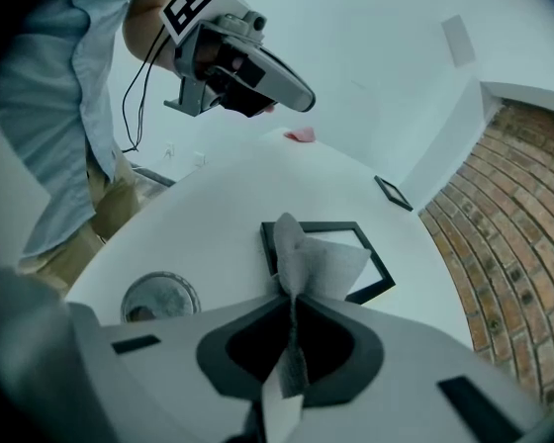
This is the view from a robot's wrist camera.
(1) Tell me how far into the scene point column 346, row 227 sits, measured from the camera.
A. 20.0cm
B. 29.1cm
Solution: A
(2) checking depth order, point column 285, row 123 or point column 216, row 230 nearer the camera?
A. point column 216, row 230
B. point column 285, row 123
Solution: A
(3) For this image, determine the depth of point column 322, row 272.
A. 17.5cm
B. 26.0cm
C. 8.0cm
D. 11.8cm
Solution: D
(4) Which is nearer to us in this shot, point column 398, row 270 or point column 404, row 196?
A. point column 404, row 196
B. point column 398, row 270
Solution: B
